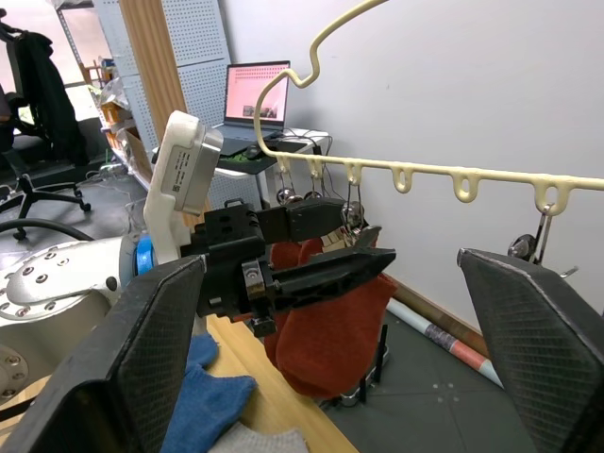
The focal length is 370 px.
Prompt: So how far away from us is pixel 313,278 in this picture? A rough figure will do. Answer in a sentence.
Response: The estimated depth of pixel 313,278 from the camera is 19 cm.

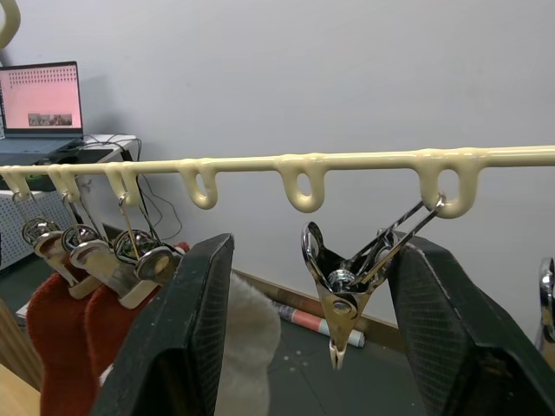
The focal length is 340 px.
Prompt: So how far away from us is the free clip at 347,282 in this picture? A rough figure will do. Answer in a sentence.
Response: The estimated depth of the free clip at 347,282 from the camera is 10 cm.

